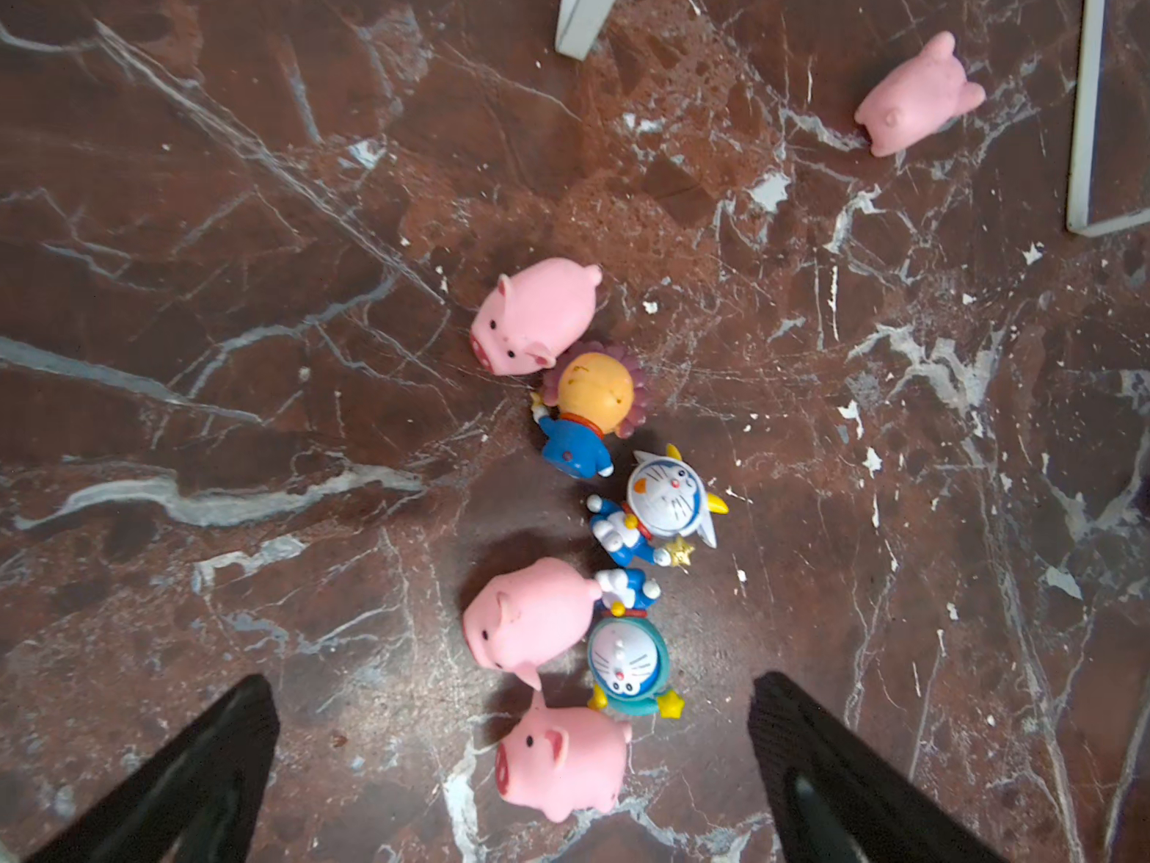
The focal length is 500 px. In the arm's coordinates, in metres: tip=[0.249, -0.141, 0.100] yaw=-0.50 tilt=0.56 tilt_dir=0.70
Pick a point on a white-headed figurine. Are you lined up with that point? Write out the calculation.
White-headed figurine: pixel (668, 493)
Where the gripper would land: (452, 580)
Gap right in the image ≈ 0.074 m
Gap up in the image ≈ 0.031 m
Image right, in the arm's axes = (cos(yaw), sin(yaw)) = (cos(-0.50), sin(-0.50)) = (0.878, -0.479)
Image up, in the arm's axes = (-sin(yaw), cos(yaw)) = (0.479, 0.878)
Move = gap right × image right + gap up × image up = 0.074 × (0.878, -0.479) + 0.031 × (0.479, 0.878) = (0.080, -0.008) m
Target = tip + move = (0.249, -0.141) + (0.080, -0.008) = (0.329, -0.149) m
Length of the move = √(0.080² + (-0.008)²) = 0.080 m
Lined up (within 0.02 m)? 0.080 ≥ 0.02, so no
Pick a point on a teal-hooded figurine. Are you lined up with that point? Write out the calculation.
Teal-hooded figurine: pixel (627, 665)
Where the gripper would land: (452, 580)
Gap right in the image ≈ 0.057 m
Gap up in the image ≈ -0.025 m
Image right, in the arm's axes = (cos(yaw), sin(yaw)) = (cos(-0.50), sin(-0.50)) = (0.878, -0.479)
Image up, in the arm's axes = (-sin(yaw), cos(yaw)) = (0.479, 0.878)
Move = gap right × image right + gap up × image up = 0.057 × (0.878, -0.479) + (-0.025) × (0.479, 0.878) = (0.038, -0.049) m
Target = tip + move = (0.249, -0.141) + (0.038, -0.049) = (0.287, -0.190) m
Length of the move = √(0.038² + (-0.049)²) = 0.062 m
Lined up (within 0.02 m)? 0.062 ≥ 0.02, so no
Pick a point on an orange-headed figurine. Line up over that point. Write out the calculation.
Orange-headed figurine: pixel (594, 397)
Where the gripper would land: (452, 580)
Gap right in the image ≈ 0.046 m
Gap up in the image ≈ 0.063 m
Image right, in the arm's axes = (cos(yaw), sin(yaw)) = (cos(-0.50), sin(-0.50)) = (0.878, -0.479)
Image up, in the arm's axes = (-sin(yaw), cos(yaw)) = (0.479, 0.878)
Move = gap right × image right + gap up × image up = 0.046 × (0.878, -0.479) + 0.063 × (0.479, 0.878) = (0.071, 0.033) m
Target = tip + move = (0.249, -0.141) + (0.071, 0.033) = (0.320, -0.108) m
Length of the move = √(0.071² + 0.033²) = 0.078 m
Lined up to begin with (within 0.02 m)? 0.078 ≥ 0.02, so no
